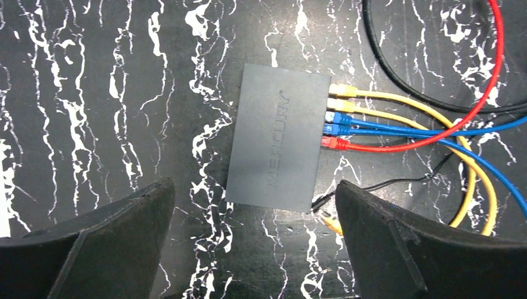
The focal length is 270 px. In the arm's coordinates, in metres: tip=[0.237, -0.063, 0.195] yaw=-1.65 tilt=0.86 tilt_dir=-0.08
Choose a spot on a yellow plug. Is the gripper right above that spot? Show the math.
Yellow plug: pixel (345, 90)
Spot straight below the gripper: (255, 165)
Offset right in the image ≈ 0.102 m
Offset up in the image ≈ 0.086 m
Image right, in the arm's axes = (cos(yaw), sin(yaw)) = (cos(-1.65), sin(-1.65)) = (-0.079, -0.997)
Image up, in the arm's axes = (-sin(yaw), cos(yaw)) = (0.997, -0.079)
Move = offset right × image right + offset up × image up = 0.102 × (-0.079, -0.997) + 0.086 × (0.997, -0.079) = (0.078, -0.108) m
Goal = tip + move = (0.237, -0.063) + (0.078, -0.108) = (0.315, -0.171) m
Distance to move = √(0.078² + (-0.108)²) = 0.133 m
Lined up (within 0.02 m)? 0.133 ≥ 0.02, so no
